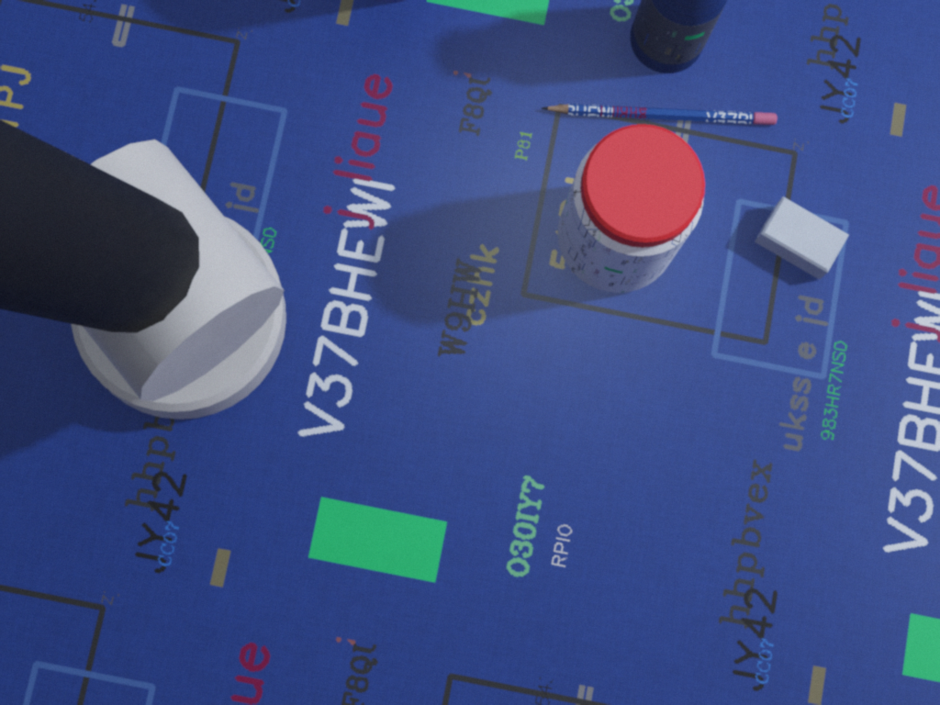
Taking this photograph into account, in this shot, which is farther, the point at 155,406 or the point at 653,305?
the point at 653,305

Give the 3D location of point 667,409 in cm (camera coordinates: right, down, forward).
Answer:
(11.7, 3.4, 91.7)

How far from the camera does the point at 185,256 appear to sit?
2.423ft

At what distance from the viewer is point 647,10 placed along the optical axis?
35.49 inches

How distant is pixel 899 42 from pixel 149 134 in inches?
18.46

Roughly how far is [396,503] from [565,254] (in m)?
0.178

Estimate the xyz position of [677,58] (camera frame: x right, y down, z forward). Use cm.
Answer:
(12.5, -17.8, 93.4)

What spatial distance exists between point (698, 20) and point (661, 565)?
31.4 cm

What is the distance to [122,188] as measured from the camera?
2.214ft

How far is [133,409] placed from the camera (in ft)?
2.959

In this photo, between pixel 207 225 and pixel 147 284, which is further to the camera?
pixel 207 225

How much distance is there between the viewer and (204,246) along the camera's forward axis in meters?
0.766

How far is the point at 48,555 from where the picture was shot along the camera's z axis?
0.883 meters

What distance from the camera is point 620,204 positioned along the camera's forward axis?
0.824m

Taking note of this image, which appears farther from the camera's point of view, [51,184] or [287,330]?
[287,330]

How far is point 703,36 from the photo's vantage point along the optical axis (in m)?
0.910

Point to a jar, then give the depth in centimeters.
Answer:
[631,207], 82.4 centimeters

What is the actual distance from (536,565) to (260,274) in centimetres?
24.6
